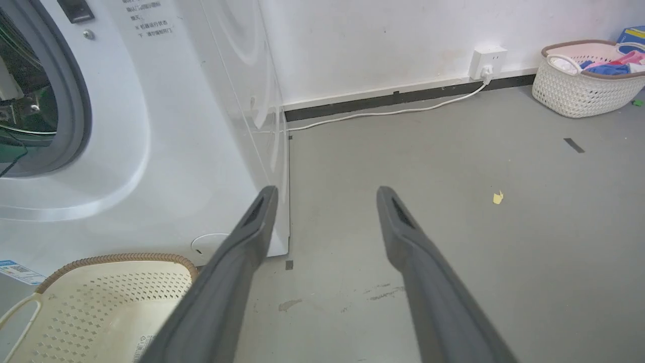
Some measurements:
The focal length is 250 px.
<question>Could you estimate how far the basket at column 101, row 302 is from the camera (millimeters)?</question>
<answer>458 mm</answer>
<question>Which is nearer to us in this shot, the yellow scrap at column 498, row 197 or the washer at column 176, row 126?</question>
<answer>The washer</answer>
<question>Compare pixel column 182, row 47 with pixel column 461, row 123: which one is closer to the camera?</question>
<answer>Pixel column 182, row 47</answer>
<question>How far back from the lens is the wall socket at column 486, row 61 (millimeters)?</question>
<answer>775 mm</answer>
